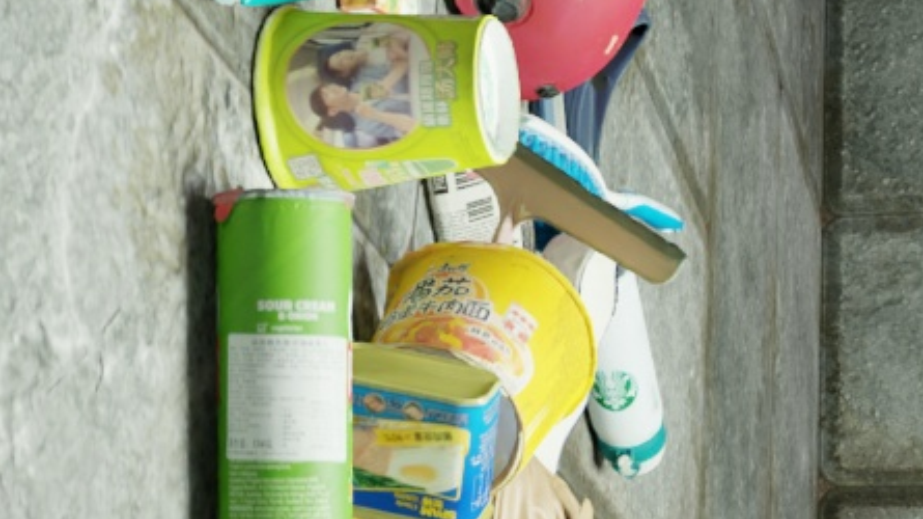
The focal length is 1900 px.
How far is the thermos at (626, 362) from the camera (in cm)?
164.9
